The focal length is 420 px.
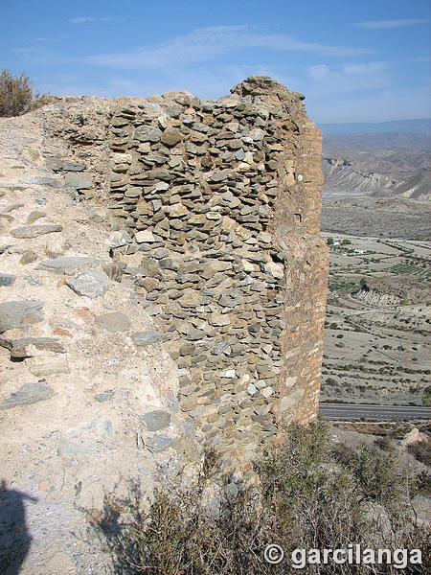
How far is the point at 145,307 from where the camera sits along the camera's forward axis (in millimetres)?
4461

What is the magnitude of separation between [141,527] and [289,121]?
4635 mm

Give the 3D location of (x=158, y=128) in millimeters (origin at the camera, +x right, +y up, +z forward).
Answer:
(-605, 1684, 4445)

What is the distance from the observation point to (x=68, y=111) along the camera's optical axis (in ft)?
14.7

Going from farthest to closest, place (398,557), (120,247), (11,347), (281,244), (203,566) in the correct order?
(281,244)
(120,247)
(11,347)
(398,557)
(203,566)

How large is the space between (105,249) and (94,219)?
380 mm

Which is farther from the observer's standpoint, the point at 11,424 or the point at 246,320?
the point at 246,320

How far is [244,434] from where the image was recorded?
532 centimetres

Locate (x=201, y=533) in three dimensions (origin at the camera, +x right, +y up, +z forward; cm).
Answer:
(-8, -133, 226)

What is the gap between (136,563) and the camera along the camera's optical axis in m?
2.12

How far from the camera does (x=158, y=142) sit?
447cm

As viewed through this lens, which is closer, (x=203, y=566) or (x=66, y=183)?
(x=203, y=566)

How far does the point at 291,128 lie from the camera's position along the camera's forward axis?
5207mm

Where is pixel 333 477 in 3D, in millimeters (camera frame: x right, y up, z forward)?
(1488, -2392, 5266)

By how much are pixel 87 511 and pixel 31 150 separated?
3735 mm

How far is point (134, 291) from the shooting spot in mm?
4191

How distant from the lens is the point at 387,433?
1914cm

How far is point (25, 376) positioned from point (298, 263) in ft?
11.5

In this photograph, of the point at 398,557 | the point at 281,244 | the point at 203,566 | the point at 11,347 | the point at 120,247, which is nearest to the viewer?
the point at 203,566

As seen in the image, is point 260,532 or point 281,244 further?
point 281,244

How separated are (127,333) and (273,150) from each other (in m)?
2.94

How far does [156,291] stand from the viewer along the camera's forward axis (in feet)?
14.9

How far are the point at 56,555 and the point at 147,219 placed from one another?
323cm
